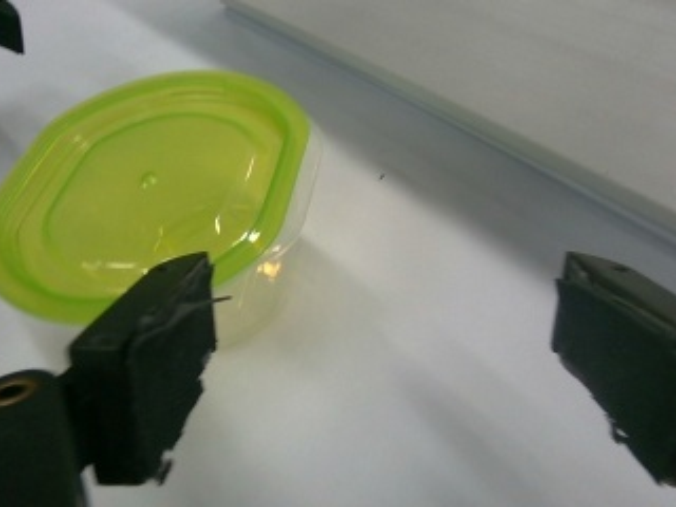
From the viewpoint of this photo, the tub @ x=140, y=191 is 16.3 centimetres away.
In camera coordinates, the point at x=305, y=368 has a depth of 17.0 centimetres.
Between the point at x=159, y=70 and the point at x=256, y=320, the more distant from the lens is the point at x=159, y=70.
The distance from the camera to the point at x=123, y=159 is 16.8 centimetres.
